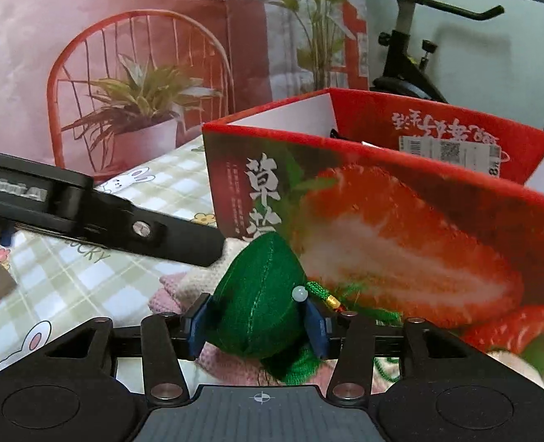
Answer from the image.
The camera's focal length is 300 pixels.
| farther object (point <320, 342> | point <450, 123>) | point <450, 123> |
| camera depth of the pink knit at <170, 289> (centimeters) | 23.1 |
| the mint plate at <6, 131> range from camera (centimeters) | not in view |
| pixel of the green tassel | <384, 316> |
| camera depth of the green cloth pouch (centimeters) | 13.0 |
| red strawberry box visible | yes |
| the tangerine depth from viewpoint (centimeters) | tangerine not found |
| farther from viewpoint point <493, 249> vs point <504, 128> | point <504, 128> |
